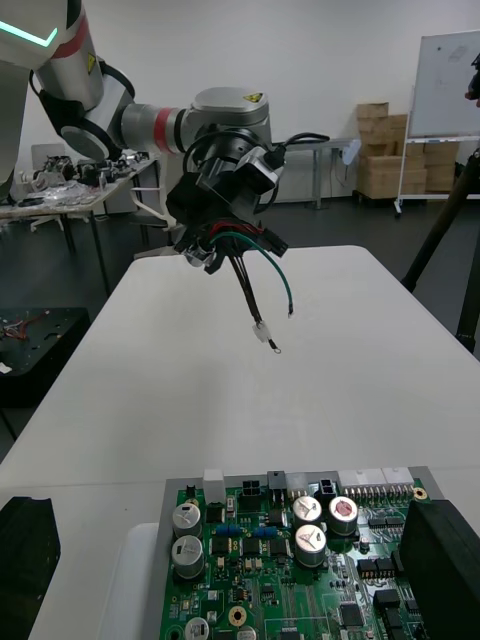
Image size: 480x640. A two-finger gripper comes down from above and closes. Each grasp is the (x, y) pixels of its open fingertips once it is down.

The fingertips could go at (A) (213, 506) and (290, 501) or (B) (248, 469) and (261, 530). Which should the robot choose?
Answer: B

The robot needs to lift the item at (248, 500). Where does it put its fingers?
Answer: [[245, 465], [258, 536]]

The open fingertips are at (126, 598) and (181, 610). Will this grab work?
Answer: No

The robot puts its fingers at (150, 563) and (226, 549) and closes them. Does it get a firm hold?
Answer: Yes

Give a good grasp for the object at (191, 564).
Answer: [[147, 567], [230, 556]]

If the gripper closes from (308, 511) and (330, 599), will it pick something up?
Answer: No

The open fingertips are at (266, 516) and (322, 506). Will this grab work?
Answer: No

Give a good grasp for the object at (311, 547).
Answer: [[276, 545], [345, 558]]

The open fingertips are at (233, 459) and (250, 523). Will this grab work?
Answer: No

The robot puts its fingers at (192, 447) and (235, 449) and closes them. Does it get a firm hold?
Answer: No

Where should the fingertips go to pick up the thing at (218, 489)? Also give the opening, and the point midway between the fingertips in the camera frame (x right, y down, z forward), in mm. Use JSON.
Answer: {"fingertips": [[202, 522], [226, 468]], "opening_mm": 45, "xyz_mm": [-13, 119, 269]}

